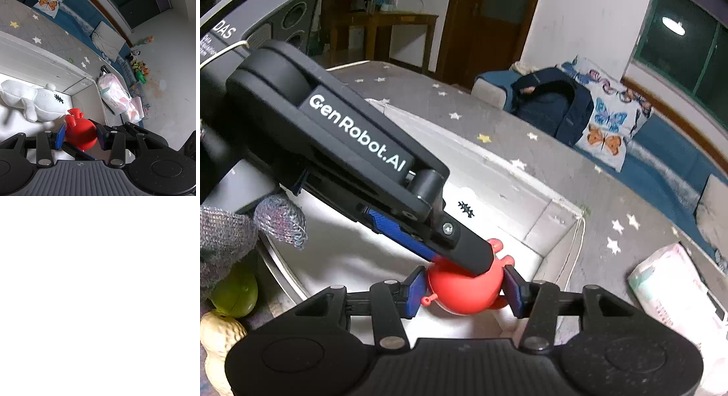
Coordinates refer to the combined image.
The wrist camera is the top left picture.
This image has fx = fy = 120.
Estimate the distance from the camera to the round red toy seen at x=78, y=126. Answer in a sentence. The distance from the camera to the round red toy seen at x=78, y=126 is 15.5 centimeters.
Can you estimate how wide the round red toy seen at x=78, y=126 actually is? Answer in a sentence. Measured across, the round red toy seen at x=78, y=126 comes to 5.6 centimeters.
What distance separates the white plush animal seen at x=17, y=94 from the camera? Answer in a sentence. As far as I can tell, the white plush animal seen at x=17, y=94 is 14.1 centimeters from the camera.
